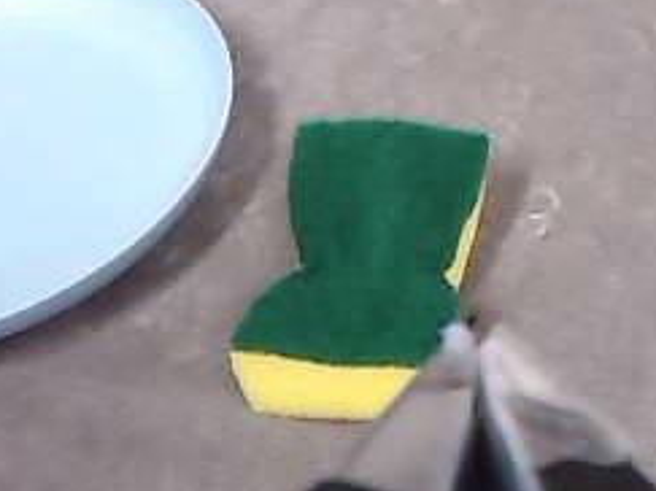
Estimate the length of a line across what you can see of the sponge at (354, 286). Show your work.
Real span ≈ 10.2 cm
Endpoints: (326, 417), (390, 119)
Span in pixels = √((390 − 326)² + (417 − 119)²) = 305 px
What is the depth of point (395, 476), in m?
0.097
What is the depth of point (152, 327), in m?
0.401
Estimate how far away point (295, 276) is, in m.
0.378
